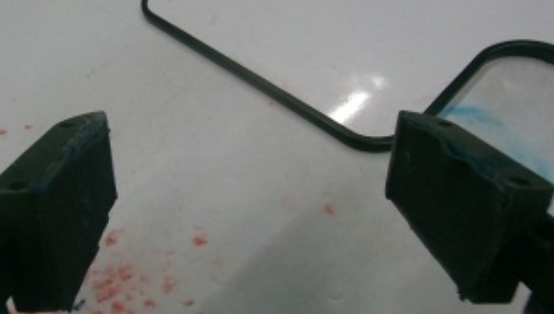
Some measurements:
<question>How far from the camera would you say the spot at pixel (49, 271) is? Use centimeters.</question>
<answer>7.0</answer>
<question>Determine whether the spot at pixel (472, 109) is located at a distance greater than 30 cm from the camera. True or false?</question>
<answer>false</answer>
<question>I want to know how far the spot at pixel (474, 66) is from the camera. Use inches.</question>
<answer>6.8</answer>
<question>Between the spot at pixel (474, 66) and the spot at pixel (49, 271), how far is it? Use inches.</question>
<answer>6.6</answer>
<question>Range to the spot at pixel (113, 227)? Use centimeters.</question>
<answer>14.1</answer>
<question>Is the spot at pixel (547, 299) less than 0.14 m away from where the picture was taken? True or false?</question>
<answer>true</answer>
